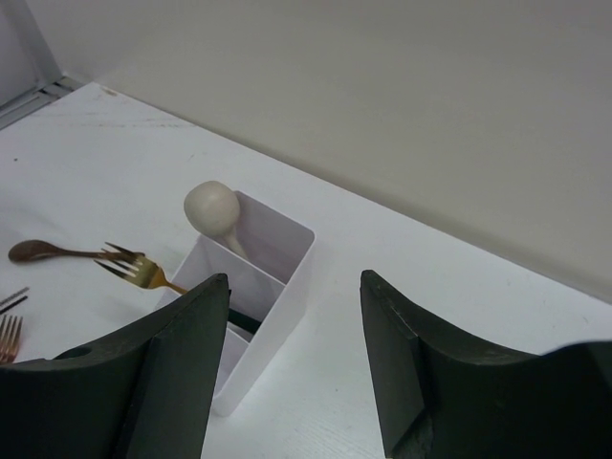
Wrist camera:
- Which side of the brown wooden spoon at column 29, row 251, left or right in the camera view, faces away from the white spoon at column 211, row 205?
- left
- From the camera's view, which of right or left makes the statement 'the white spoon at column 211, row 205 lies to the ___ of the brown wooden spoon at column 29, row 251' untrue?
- left
